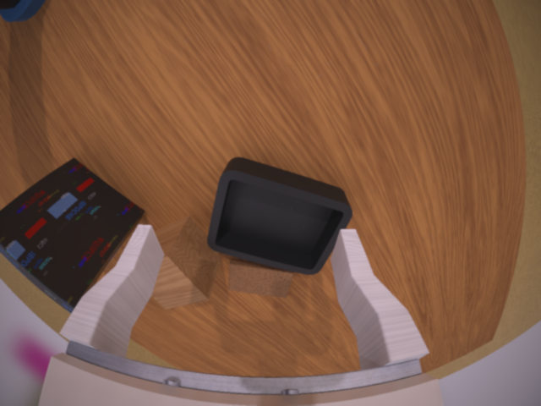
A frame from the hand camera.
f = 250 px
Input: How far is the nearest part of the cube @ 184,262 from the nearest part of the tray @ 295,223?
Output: Approximately 1.4 centimeters
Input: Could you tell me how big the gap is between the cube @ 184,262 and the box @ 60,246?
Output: Approximately 1.6 centimeters
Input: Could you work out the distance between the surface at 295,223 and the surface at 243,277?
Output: Approximately 7.7 centimeters
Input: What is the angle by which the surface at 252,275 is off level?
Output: Approximately 0°
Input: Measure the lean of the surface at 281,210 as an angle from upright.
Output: Approximately 90°
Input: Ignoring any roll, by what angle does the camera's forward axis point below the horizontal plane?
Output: Approximately 59°
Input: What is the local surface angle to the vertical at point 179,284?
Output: Approximately 90°
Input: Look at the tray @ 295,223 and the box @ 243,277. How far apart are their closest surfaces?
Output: Approximately 1.7 centimeters
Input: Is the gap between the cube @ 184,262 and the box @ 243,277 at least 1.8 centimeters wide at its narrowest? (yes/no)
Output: No
